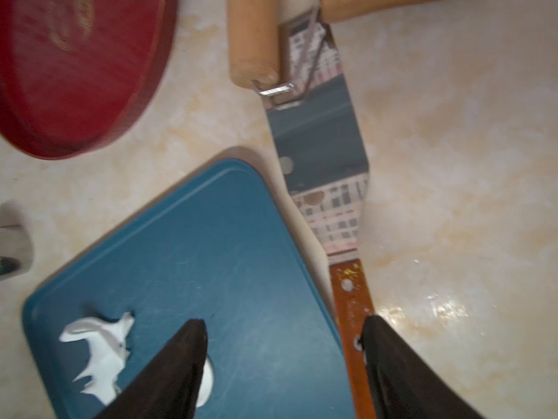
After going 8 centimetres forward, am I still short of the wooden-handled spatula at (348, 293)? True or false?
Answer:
False.
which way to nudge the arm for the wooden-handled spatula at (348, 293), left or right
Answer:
Right.
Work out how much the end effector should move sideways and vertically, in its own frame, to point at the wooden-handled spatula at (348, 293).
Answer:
Right by 4.2 centimetres, down by 3.0 centimetres.
